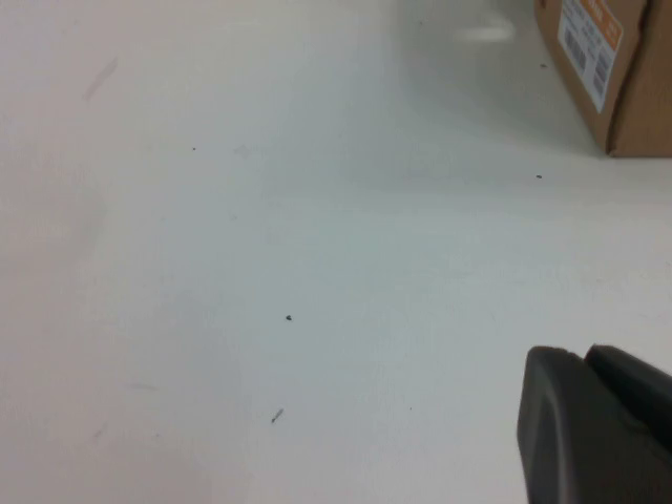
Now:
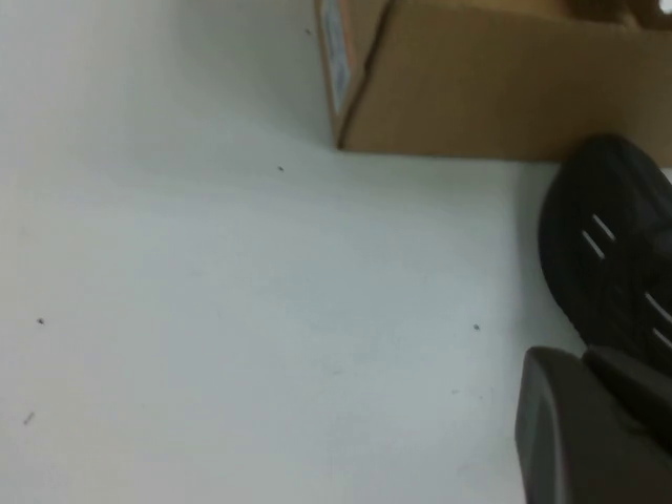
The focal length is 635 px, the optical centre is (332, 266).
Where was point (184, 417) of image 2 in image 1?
[460, 424]
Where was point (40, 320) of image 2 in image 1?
[288, 317]
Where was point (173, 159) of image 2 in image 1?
[417, 175]
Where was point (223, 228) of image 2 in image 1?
[479, 232]
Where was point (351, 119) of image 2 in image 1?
[623, 107]
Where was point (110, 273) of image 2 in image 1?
[359, 275]
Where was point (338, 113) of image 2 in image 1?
[602, 112]
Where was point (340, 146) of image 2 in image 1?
[609, 149]
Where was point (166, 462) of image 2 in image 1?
[444, 476]
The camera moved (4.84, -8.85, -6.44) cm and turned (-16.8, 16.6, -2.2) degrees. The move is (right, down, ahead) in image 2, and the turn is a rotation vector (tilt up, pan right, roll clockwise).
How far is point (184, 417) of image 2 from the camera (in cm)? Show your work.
Match in image 1: (460, 424)
Lens distortion: small
Without the rotation = (460, 424) rotated by (16.8, -16.6, 2.2) degrees = (270, 234)
Disparity in y = 234 - 417 = -183 px
Pixels from centre = 234 - 266 = -32 px
Depth = (focal length × move down - pixels from centre × move ahead) / disparity = (635 × (-8.85) - (-32) × (-6.44)) / (-183) = (-5619.75 - 206.08) / (-183) = -5825.83 / (-183) = 31.8 cm
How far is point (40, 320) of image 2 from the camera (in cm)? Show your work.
Match in image 1: (288, 317)
Lens distortion: small
Without the rotation = (288, 317) rotated by (16.8, -16.6, 2.2) degrees = (91, 119)
Disparity in y = 119 - 320 = -201 px
Pixels from centre = 119 - 266 = -147 px
Depth = (focal length × move down - pixels from centre × move ahead) / disparity = (635 × (-8.85) - (-147) × (-6.44)) / (-201) = (-5619.75 - 946.68) / (-201) = -6566.43 / (-201) = 32.7 cm
